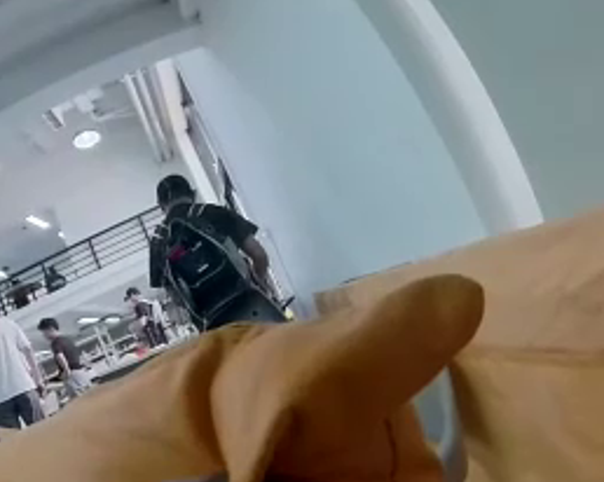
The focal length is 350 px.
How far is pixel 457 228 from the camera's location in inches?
30.80

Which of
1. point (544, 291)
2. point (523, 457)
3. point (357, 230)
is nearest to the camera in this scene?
point (544, 291)

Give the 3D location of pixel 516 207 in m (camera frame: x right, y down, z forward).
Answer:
(0.451, -0.081, 0.719)

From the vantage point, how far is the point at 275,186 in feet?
6.49

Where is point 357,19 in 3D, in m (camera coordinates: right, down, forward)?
(0.140, -0.523, 0.802)

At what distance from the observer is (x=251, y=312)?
128.9cm

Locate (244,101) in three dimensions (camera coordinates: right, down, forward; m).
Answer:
(-0.286, -0.745, 1.840)

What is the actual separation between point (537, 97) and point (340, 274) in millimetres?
1059

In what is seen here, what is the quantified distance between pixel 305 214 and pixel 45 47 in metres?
1.77

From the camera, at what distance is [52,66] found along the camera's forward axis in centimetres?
163.5

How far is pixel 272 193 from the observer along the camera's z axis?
6.743 feet

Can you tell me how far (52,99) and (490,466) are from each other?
257.8 centimetres

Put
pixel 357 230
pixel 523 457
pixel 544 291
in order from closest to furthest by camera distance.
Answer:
pixel 544 291 < pixel 523 457 < pixel 357 230

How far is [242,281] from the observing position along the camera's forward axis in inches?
51.75

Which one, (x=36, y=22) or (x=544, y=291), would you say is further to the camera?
(x=36, y=22)

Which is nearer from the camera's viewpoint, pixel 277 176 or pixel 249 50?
pixel 249 50

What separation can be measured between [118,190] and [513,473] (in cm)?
527.4

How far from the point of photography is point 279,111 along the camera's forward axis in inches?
58.04

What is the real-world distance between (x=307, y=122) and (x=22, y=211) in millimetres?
4997

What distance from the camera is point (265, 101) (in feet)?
5.17

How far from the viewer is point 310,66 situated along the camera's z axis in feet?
3.60

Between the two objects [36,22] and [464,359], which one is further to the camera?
[36,22]

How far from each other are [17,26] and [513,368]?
8.128ft
